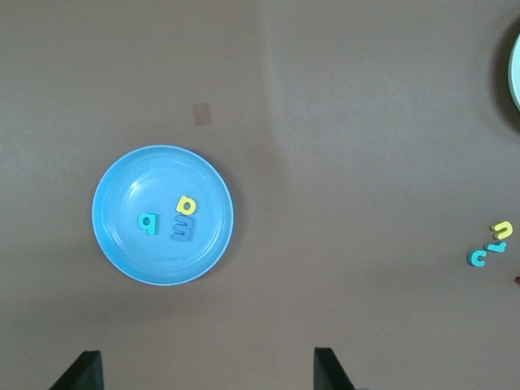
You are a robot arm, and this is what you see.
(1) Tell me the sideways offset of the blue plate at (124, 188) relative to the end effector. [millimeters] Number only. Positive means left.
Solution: 145
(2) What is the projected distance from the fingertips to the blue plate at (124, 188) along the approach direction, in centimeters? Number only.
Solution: 35.4
